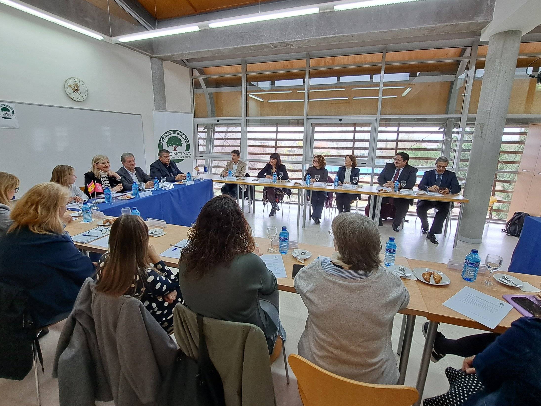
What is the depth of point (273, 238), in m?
1.856
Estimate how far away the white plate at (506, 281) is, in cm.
151.4
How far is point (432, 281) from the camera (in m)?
1.527
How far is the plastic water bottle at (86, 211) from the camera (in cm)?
235.0
